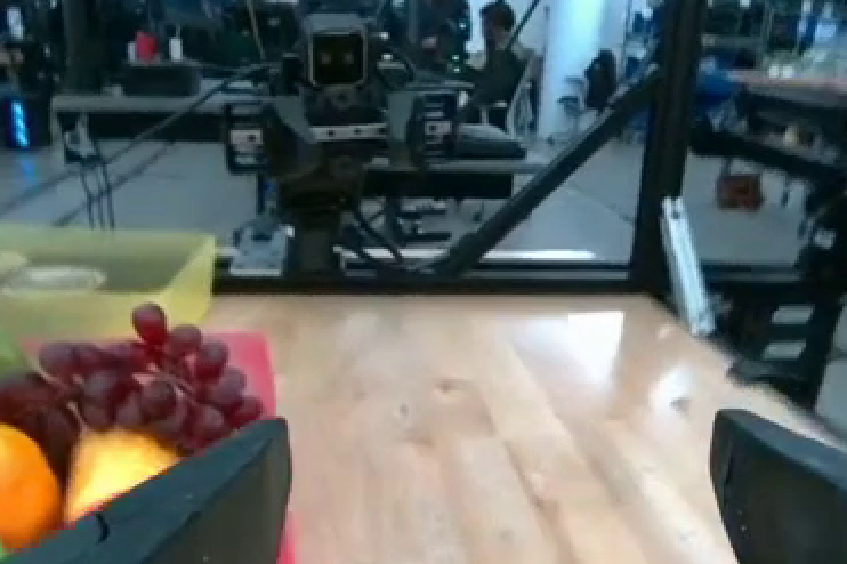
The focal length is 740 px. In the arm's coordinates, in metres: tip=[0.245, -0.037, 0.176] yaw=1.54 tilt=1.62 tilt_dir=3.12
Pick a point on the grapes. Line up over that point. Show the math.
Grapes: pixel (138, 375)
Going straight down, the gripper lands: below the image
Offset right in the image ≈ -0.152 m
Offset up in the image ≈ 0.242 m
Image right, in the arm's axes = (cos(yaw), sin(yaw)) = (cos(1.54), sin(1.54)) = (0.031, 1.000)
Image up, in the arm's axes = (-sin(yaw), cos(yaw)) = (-1.000, 0.031)
Move = offset right * image right + offset up * image up = -0.152 * (0.031, 1.000) + 0.242 * (-1.000, 0.031) = (-0.247, -0.144) m
New position = tip + move = (0.245, -0.037) + (-0.247, -0.144) = (-0.002, -0.181) m
Length of the move = sqrt((-0.247)^2 + (-0.144)^2) = 0.286 m
Lined up before moving (within 0.02 m)? 0.286 >= 0.02, so no
